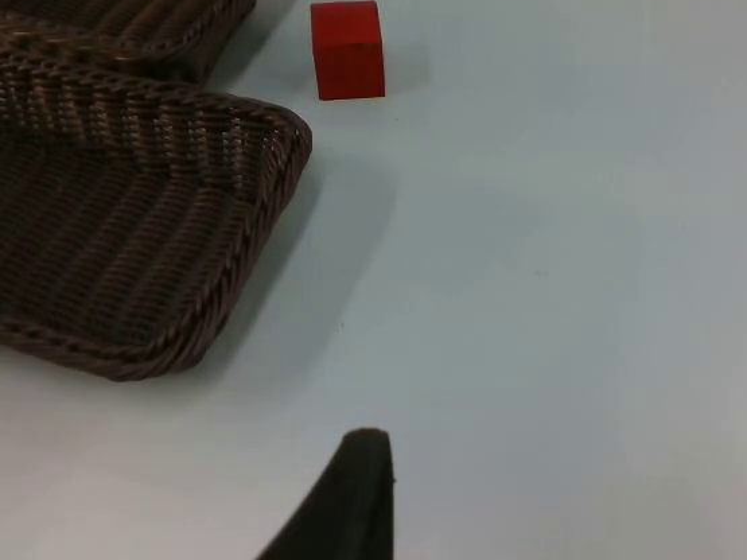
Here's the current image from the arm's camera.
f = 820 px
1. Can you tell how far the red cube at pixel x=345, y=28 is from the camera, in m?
About 0.57 meters.
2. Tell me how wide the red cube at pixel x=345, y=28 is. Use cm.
About 5 centimeters.
